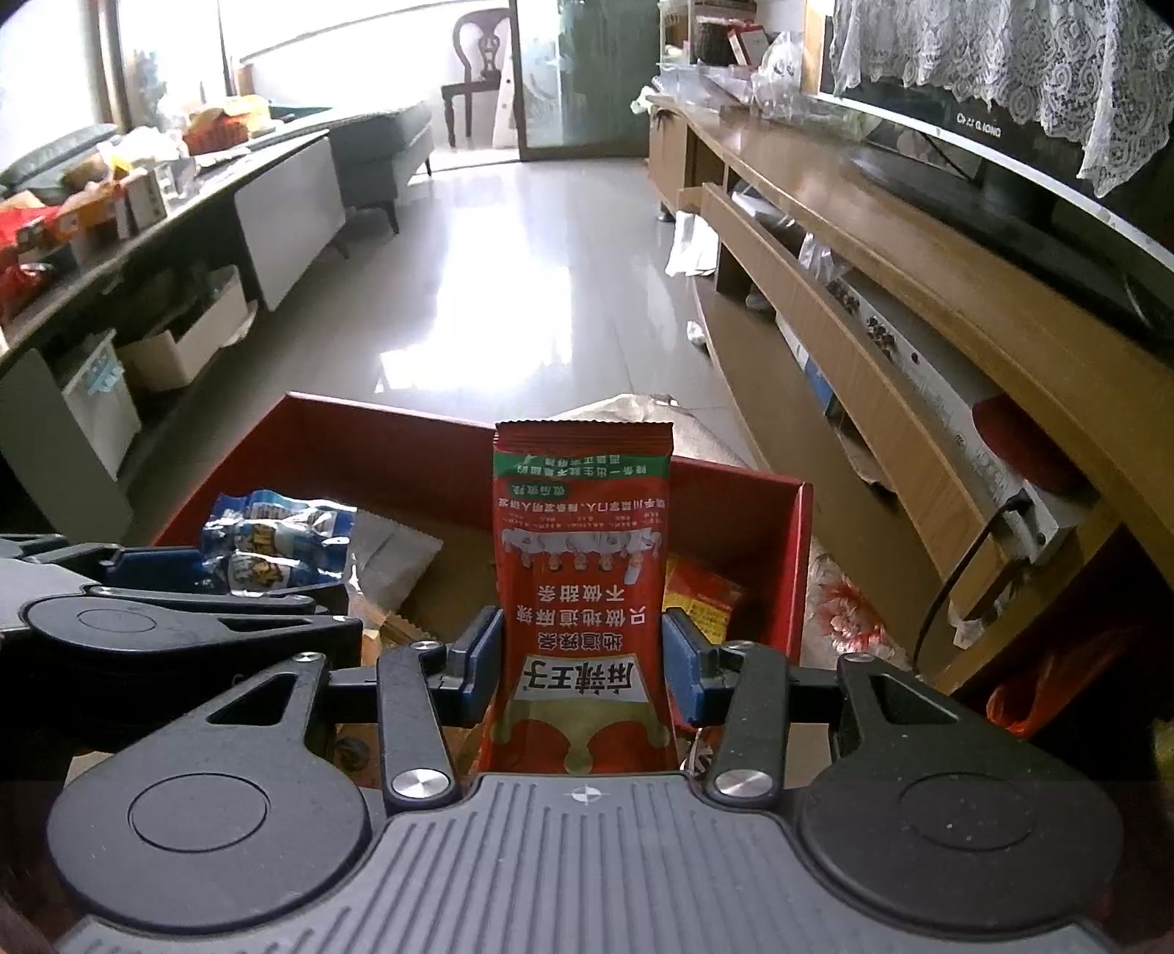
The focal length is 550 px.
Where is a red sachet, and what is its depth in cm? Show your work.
Location: (584, 588)
Edge pixels: (500, 598), (662, 596)
Apparent size = sqrt((662 - 500)^2 + (598 - 596)^2) = 162 px
Real size: about 4.1 cm
Depth = focal length * real size / apparent size = 550 * 4.1 / 162 = 13.9 cm
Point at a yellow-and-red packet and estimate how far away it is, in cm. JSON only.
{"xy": [698, 595], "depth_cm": 20.1}
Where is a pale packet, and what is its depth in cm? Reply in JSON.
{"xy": [393, 558], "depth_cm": 23.1}
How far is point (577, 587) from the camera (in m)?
0.136
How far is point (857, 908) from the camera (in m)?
0.035
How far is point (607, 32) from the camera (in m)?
1.789
